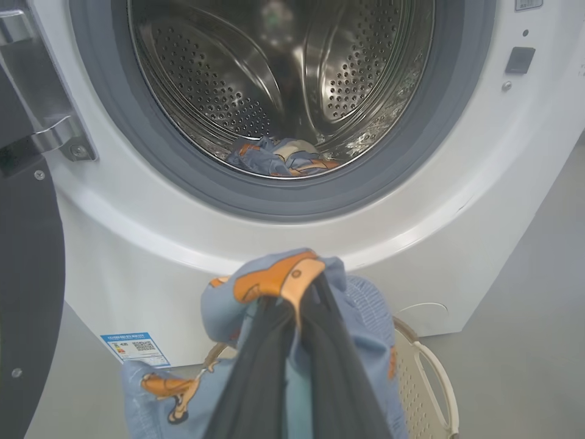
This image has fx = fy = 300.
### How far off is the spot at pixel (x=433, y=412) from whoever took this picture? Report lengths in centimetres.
34 centimetres

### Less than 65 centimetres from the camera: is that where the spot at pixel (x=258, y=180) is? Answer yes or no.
Yes

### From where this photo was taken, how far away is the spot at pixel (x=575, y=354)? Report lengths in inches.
18 inches

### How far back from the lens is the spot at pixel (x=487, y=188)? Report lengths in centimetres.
30 centimetres

